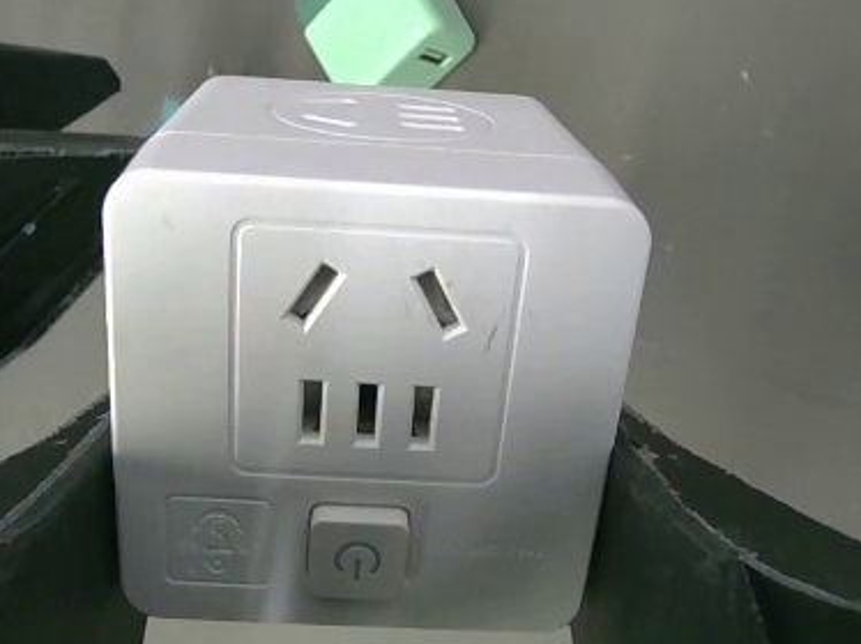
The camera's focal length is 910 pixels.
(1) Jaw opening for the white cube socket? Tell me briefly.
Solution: 2.2 inches
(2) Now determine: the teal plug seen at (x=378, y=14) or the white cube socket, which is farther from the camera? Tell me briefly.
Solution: The teal plug is more distant.
